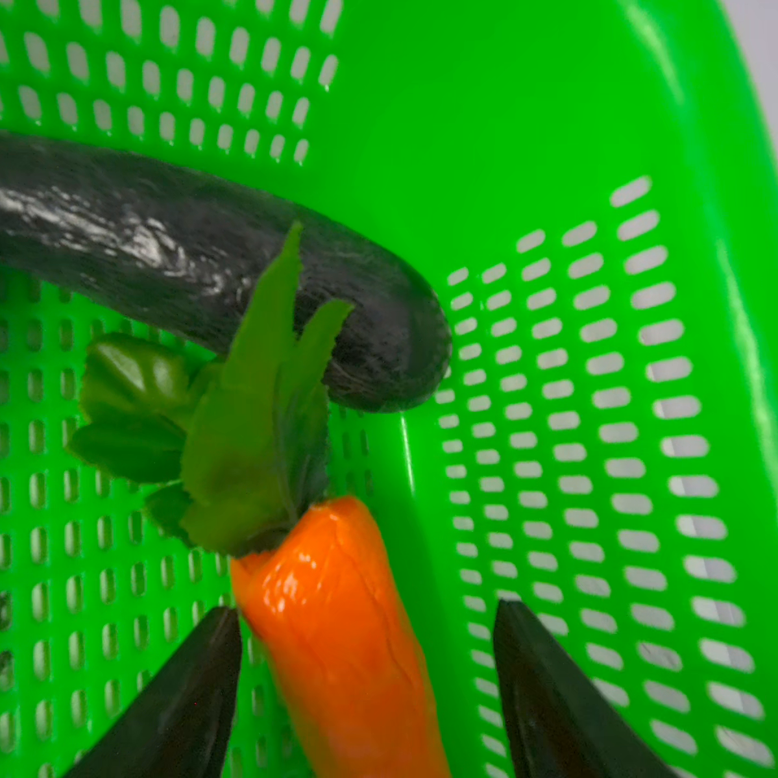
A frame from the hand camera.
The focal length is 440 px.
1. On which side, left or right, of the fingers is the green basket at (623, 474)?
Right
2. Euclidean distance, fingertips → the dark long vegetable at (160, 238)?
About 0.088m
3. Identify whether the end effector should move up or down in the wrist image to point at the green basket at (623, 474).
Up
